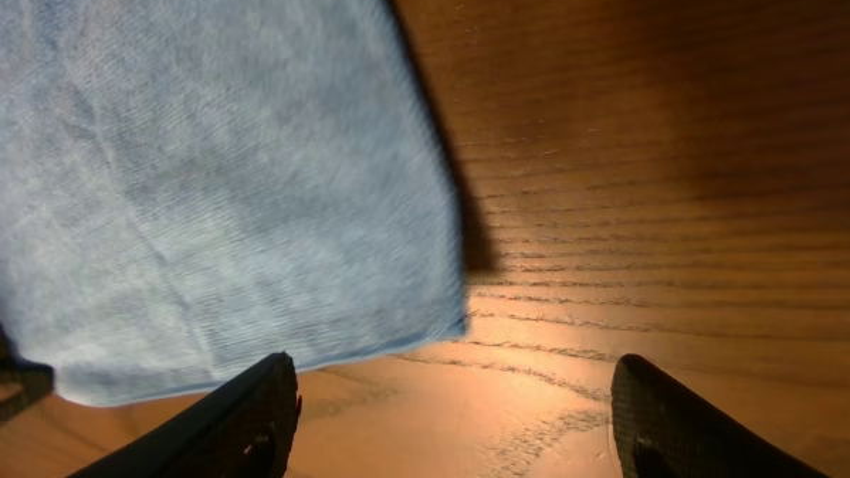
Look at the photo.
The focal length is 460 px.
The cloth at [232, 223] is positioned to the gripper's left.
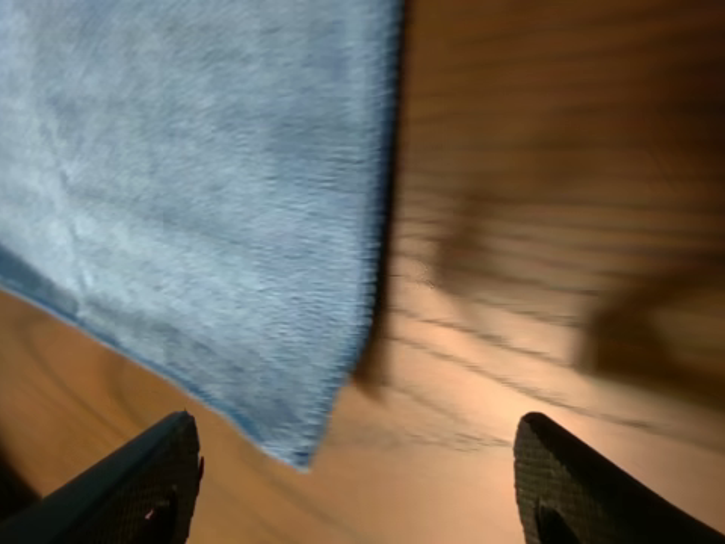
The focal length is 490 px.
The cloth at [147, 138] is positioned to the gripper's left.
